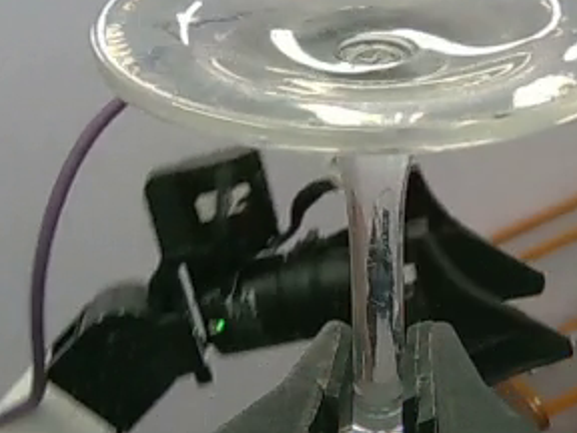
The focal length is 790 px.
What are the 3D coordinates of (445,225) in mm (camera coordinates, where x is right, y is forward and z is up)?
(96, 476, -5)

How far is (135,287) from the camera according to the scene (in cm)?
48.7

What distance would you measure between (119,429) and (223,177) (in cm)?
14.9

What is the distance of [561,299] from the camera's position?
2.736 feet

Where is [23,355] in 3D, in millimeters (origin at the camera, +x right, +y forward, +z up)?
(-246, 792, -132)

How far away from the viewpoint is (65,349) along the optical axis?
0.443 m

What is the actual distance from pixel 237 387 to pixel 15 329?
214 millimetres

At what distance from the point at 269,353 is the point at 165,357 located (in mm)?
373

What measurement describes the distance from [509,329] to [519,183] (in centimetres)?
43.2

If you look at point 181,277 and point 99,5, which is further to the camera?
point 99,5

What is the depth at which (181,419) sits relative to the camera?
815 millimetres

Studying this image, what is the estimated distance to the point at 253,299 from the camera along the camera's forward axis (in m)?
0.446

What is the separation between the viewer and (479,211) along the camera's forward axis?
0.811 meters

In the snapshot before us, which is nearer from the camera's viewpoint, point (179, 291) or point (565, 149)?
point (179, 291)

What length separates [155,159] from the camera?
0.775m

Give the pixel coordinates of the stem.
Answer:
(371, 261)

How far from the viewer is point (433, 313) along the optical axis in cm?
40.1

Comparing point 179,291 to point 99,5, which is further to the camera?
point 99,5
